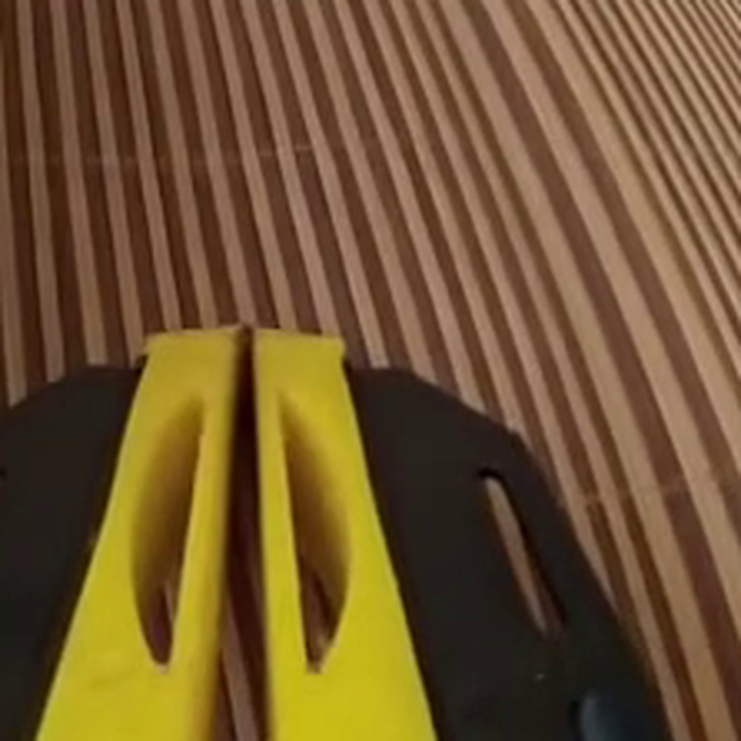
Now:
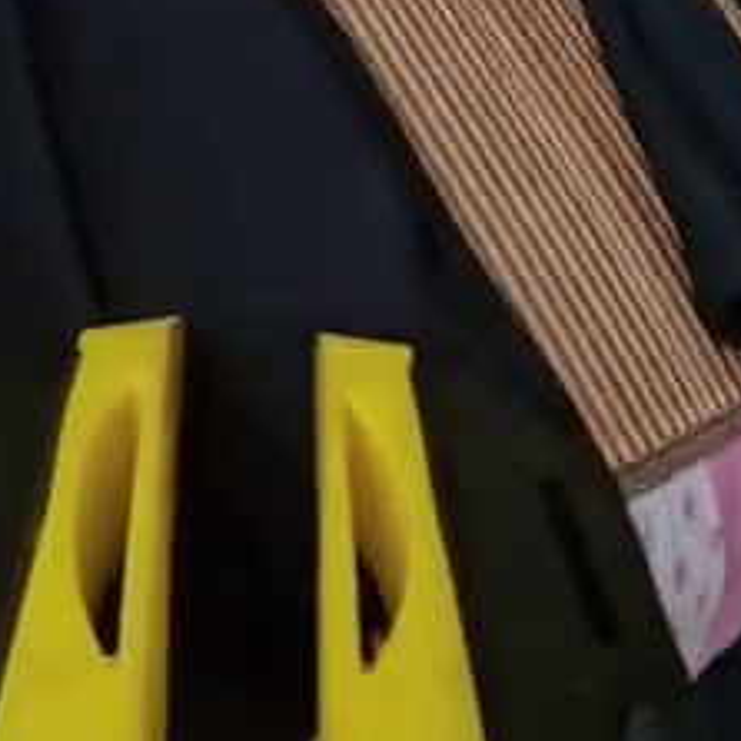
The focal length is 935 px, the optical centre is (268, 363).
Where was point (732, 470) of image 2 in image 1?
out of view
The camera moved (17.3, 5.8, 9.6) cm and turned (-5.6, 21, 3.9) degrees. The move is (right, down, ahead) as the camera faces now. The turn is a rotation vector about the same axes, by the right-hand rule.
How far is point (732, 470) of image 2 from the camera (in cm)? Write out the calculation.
In image 1: out of view, so can't triangulate
Estimated depth ≈ 28.2 cm
